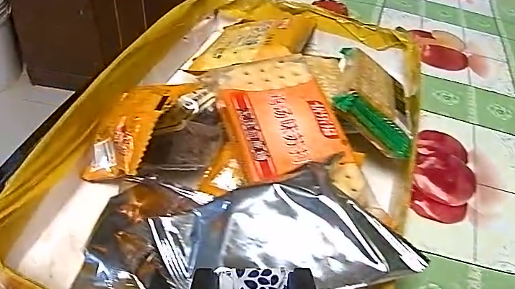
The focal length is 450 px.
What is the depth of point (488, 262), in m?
0.226
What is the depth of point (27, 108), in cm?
159.5
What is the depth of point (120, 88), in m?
0.283
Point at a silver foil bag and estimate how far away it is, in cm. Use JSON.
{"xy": [302, 222], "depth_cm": 17.8}
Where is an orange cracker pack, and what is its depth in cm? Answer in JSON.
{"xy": [278, 118], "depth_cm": 23.3}
